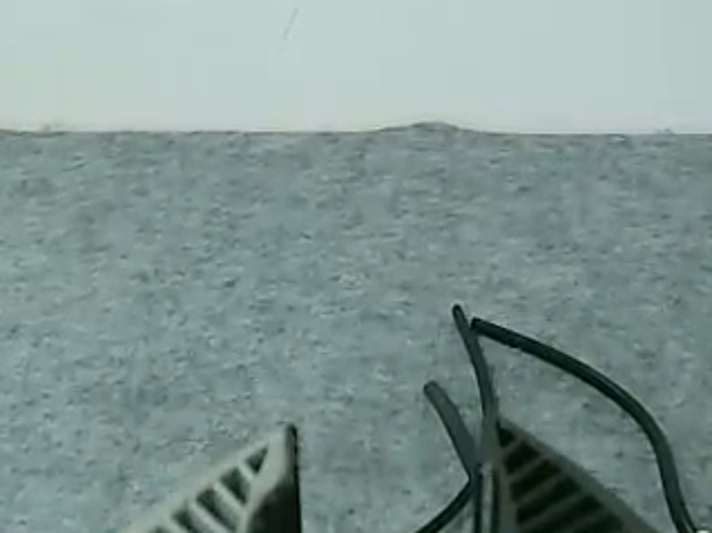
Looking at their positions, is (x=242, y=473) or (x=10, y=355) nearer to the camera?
(x=242, y=473)

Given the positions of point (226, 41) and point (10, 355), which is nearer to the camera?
point (10, 355)

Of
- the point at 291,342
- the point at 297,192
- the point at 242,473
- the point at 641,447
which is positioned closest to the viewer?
the point at 242,473

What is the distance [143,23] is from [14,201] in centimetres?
10.1

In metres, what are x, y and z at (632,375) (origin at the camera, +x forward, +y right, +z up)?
(0.314, 0.087, -0.035)

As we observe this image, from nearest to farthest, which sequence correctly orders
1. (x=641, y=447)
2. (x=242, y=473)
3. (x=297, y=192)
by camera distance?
1. (x=242, y=473)
2. (x=641, y=447)
3. (x=297, y=192)

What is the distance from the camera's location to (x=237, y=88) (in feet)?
1.596

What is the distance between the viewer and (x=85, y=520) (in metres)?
0.288

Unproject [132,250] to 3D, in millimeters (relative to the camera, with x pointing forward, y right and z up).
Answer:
(411, -89, 6)

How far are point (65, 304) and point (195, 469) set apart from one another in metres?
0.113

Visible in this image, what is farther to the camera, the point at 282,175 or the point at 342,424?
the point at 282,175

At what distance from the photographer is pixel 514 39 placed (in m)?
0.444

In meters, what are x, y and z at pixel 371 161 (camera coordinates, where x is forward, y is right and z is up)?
(0.452, 0.007, 0.047)

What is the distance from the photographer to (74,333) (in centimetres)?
36.8

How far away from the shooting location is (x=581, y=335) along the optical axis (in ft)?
1.097

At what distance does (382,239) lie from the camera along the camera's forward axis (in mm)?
398

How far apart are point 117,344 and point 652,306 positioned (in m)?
0.187

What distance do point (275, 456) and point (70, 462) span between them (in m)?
0.208

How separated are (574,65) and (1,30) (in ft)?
0.888

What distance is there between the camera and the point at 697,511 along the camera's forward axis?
10.47 inches

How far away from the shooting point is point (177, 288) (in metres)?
0.384

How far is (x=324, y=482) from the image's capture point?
0.953ft

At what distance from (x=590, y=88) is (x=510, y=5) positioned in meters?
0.053
